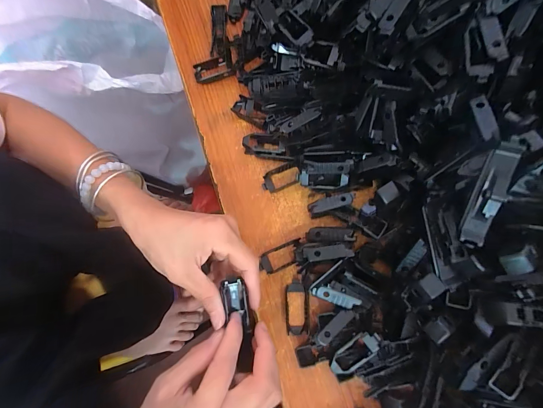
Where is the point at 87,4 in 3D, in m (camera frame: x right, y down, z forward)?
(-0.270, -0.291, 0.411)

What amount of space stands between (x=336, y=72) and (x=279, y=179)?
11.9 centimetres

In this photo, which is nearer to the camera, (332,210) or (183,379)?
(183,379)

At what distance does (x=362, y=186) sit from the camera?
291mm

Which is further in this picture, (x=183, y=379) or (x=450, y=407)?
(x=450, y=407)

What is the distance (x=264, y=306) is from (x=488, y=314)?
19.0 centimetres

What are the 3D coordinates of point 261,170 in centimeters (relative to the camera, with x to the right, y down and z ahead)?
(-1.1, -3.6, 30.8)

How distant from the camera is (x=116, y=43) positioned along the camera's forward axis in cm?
53.9

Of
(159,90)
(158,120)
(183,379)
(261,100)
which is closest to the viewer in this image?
(183,379)

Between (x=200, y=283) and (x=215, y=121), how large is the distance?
0.19m

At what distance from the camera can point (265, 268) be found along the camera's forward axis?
28.4 centimetres

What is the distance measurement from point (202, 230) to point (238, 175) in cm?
10.7

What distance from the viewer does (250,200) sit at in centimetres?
30.3

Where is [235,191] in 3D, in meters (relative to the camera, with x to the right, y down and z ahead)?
(-0.039, -0.014, 0.306)

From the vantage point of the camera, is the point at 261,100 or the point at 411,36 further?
the point at 261,100

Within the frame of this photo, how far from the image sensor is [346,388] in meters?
0.26

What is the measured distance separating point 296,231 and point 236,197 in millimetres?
74

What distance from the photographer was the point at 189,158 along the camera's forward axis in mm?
780

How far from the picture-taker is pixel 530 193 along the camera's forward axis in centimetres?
19.6

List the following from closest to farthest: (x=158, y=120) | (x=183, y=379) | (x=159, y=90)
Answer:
1. (x=183, y=379)
2. (x=159, y=90)
3. (x=158, y=120)

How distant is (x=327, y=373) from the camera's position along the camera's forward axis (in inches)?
10.41

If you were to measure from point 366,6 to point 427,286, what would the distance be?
0.24 m

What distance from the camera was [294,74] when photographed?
1.001 feet
